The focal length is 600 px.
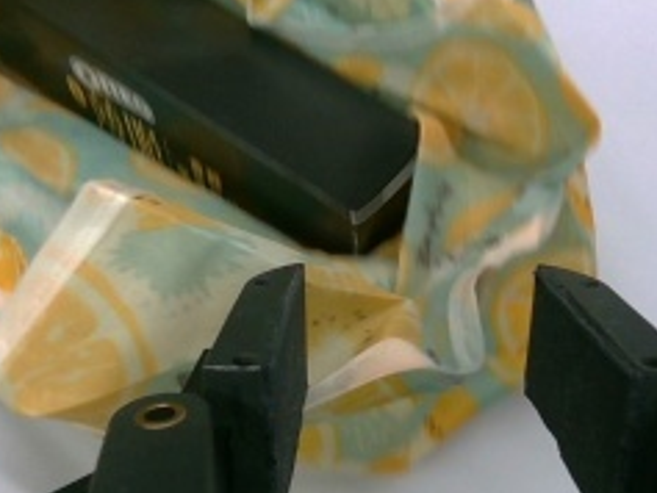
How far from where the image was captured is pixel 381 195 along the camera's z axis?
0.189 metres

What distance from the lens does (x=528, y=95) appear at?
0.641ft

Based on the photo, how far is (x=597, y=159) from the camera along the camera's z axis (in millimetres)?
275

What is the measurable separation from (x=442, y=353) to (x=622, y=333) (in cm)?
10.8

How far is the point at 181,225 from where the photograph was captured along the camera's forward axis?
0.473 feet

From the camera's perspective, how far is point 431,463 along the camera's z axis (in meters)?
0.199

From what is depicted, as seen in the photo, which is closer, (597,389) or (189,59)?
(597,389)

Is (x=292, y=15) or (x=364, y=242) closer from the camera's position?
(x=364, y=242)

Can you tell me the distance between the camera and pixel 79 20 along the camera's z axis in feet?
0.719

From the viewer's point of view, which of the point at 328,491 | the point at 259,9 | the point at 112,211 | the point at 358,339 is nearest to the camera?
the point at 112,211

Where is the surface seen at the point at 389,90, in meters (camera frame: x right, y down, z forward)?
(0.023, -0.057, 0.222)

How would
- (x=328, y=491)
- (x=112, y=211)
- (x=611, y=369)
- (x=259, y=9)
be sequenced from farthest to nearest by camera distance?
(x=259, y=9), (x=328, y=491), (x=112, y=211), (x=611, y=369)

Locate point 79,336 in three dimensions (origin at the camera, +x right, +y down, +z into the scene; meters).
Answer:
(-0.059, 0.021, 0.146)

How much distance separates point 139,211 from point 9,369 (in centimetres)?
4.9

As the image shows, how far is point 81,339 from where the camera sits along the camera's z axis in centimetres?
14.6

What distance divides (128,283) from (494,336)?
0.389 feet

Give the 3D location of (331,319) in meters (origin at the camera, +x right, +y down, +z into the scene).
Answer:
(0.001, 0.020, 0.164)

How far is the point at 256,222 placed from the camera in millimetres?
211

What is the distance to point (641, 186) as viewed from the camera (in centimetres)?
26.8

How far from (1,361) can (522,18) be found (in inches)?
6.97

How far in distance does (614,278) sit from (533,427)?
3.02 inches

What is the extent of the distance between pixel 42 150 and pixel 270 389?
0.181m

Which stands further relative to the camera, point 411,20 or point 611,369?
point 411,20
